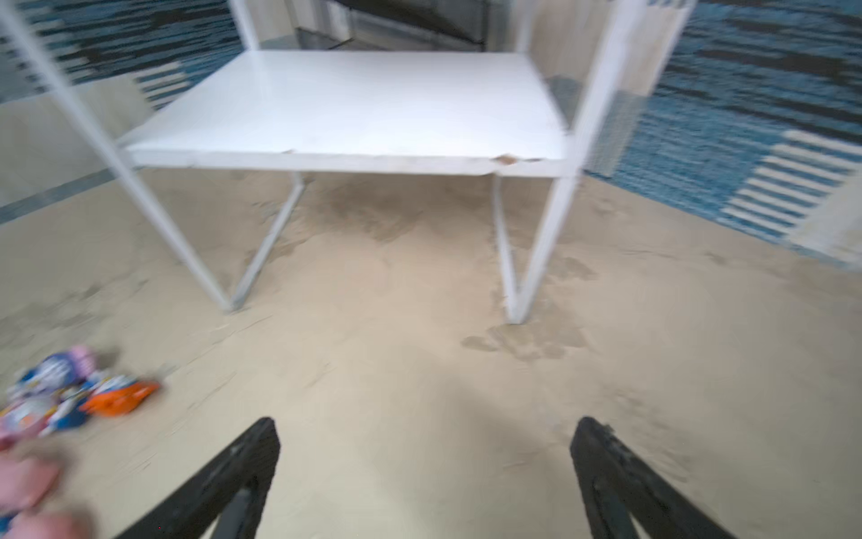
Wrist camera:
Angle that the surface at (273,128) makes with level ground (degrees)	1
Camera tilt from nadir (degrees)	41
